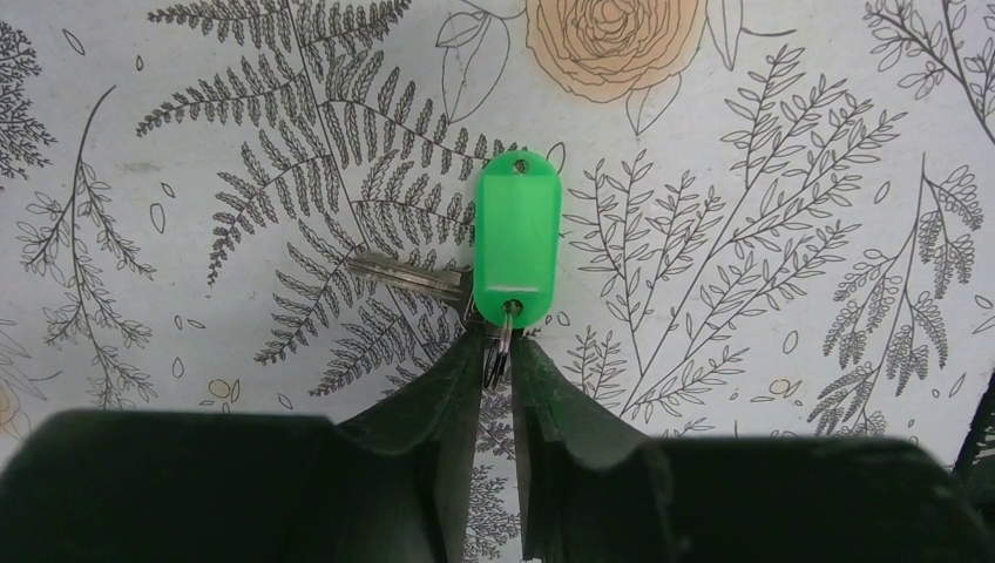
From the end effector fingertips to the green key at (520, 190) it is 2.0in.
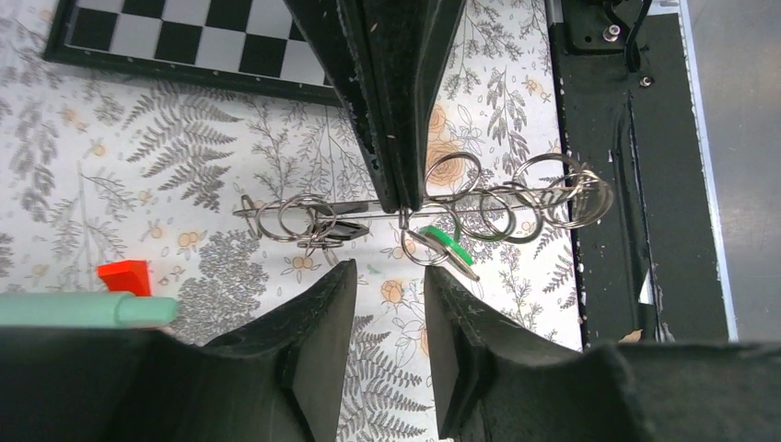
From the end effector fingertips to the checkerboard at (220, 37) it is 11.4in.
